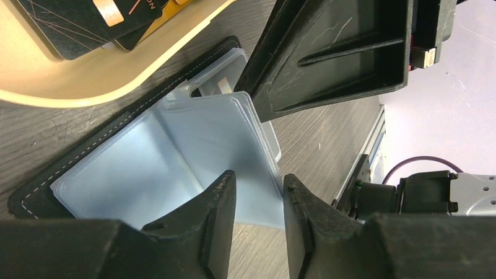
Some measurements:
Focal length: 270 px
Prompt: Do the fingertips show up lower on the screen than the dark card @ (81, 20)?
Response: Yes.

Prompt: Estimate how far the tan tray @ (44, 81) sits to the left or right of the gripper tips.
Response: Estimate: 7.4 cm to the left.

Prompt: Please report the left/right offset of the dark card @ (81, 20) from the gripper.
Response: It comes to 6.8 cm to the left.

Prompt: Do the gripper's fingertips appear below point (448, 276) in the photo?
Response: No.

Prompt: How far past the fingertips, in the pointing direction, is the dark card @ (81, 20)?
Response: 2.0 cm forward.

